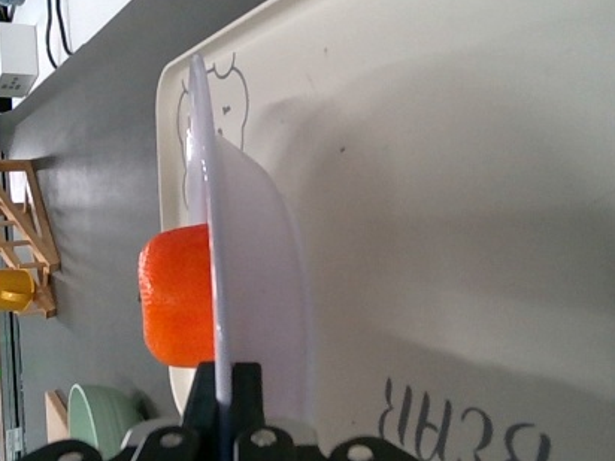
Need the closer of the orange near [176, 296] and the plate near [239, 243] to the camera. It looks like the plate is nearer.
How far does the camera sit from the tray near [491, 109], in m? Roughly 0.202 m.
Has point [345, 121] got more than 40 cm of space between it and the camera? no
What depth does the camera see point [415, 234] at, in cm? Point [415, 234] sits about 23.6 cm away.
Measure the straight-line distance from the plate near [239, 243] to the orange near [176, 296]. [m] That's roughly 0.066 m.
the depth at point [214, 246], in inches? It's about 5.7 in away.
